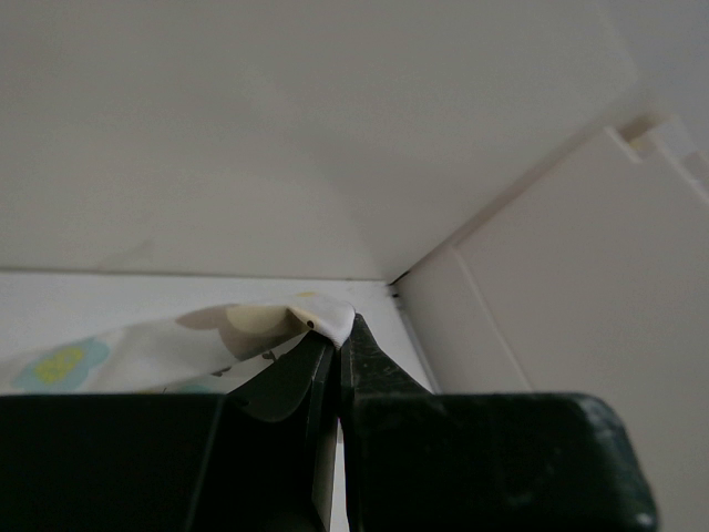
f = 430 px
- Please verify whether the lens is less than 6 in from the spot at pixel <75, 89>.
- Nope
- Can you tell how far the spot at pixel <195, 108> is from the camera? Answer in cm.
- Approximately 36.3 cm
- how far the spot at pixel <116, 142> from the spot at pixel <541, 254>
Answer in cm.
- Approximately 64.1 cm
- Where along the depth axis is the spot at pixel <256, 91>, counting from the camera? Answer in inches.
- Approximately 14.7 in
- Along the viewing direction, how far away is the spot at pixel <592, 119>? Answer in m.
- Approximately 0.650 m
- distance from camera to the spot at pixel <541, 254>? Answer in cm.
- Approximately 73.6 cm
